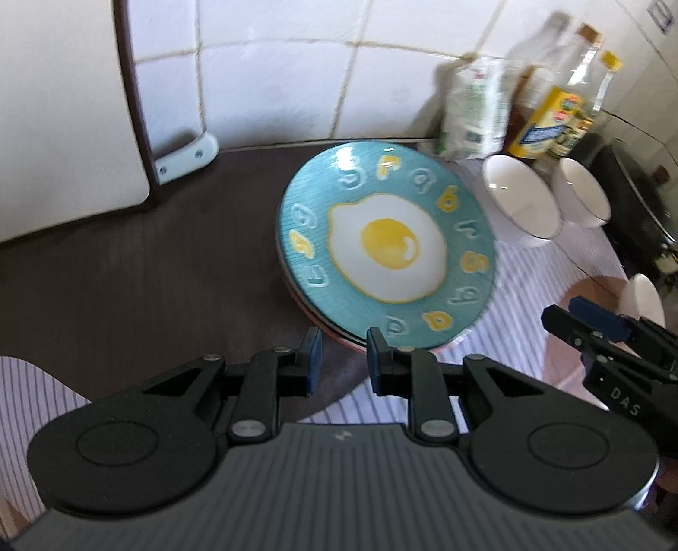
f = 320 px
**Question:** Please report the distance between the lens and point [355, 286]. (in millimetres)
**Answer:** 266 millimetres

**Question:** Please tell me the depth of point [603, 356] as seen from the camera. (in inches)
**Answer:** 5.1 inches

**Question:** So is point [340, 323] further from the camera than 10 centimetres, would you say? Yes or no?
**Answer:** Yes

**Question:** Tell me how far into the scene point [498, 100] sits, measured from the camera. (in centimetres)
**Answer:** 34.3 centimetres

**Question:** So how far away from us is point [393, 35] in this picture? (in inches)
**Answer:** 10.1 inches

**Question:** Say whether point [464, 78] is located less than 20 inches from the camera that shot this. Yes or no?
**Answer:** Yes

